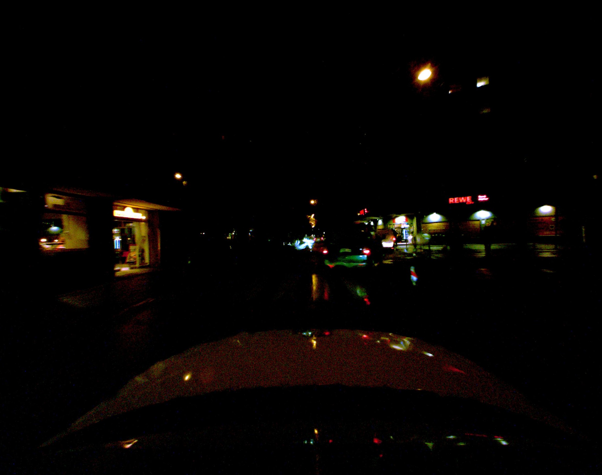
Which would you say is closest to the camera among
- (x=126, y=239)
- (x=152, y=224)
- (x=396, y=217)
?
(x=126, y=239)

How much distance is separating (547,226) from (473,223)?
5.61m

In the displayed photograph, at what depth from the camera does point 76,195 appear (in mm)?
8384

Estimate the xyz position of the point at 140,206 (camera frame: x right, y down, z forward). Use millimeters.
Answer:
(-7224, -1406, 11456)

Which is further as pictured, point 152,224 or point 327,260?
point 152,224

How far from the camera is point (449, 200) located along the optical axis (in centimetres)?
2523

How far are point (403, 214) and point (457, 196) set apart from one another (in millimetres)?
5603

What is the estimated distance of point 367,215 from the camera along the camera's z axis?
2971 centimetres

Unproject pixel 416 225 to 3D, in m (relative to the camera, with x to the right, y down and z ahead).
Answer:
(12.70, -1.27, 26.60)

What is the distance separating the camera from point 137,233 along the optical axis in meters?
12.1

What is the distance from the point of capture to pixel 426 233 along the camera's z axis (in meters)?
26.2

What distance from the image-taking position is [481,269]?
8233 mm

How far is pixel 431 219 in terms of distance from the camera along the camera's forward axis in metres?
25.9

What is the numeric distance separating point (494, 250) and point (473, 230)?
352 inches

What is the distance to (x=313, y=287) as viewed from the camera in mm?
7282

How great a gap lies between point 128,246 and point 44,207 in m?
4.69

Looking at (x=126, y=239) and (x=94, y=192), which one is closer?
(x=94, y=192)

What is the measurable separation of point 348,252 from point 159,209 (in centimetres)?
987

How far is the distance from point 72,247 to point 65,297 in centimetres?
600

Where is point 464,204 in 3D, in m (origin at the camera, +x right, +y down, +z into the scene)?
(16.66, -3.29, 24.61)

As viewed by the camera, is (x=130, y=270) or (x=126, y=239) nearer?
(x=130, y=270)

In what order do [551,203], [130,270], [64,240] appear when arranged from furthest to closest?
[551,203]
[64,240]
[130,270]

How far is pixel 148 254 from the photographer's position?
41.7 feet
